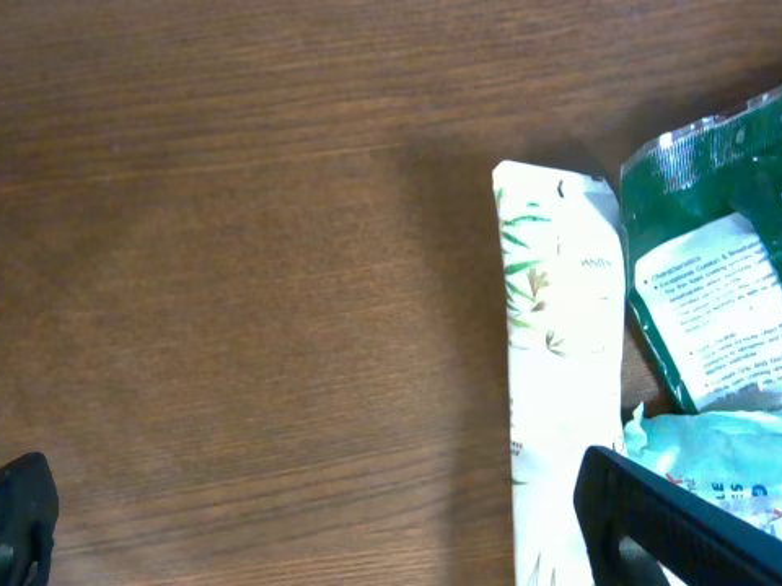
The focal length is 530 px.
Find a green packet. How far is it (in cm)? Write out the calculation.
Pixel: (732, 181)
Opposite edges: (729, 114), (729, 409)
Apparent size = 409 - 114 = 295 px
Real size ≈ 12.4 cm
Depth = focal length × real size / apparent size = 530 × 12.4 / 295 = 22.3 cm
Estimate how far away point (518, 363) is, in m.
0.204
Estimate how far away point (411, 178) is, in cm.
24.0
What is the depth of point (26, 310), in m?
0.240
